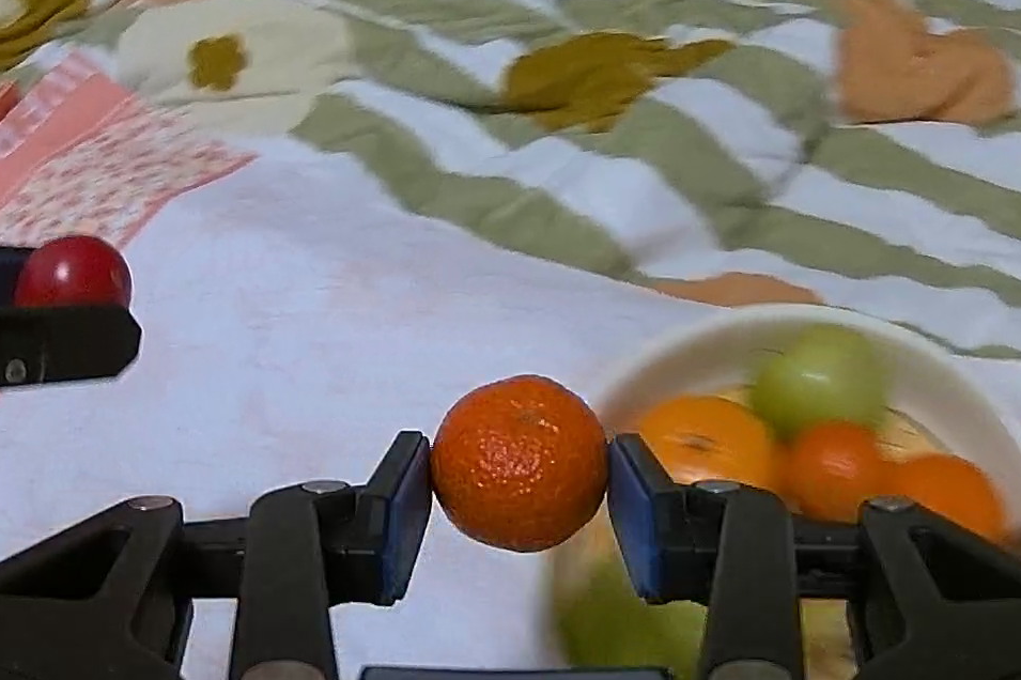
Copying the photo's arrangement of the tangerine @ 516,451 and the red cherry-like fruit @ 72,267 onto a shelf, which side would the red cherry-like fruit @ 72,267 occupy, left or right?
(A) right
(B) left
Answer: B
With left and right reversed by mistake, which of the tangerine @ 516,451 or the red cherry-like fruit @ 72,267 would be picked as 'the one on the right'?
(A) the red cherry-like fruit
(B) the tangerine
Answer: A
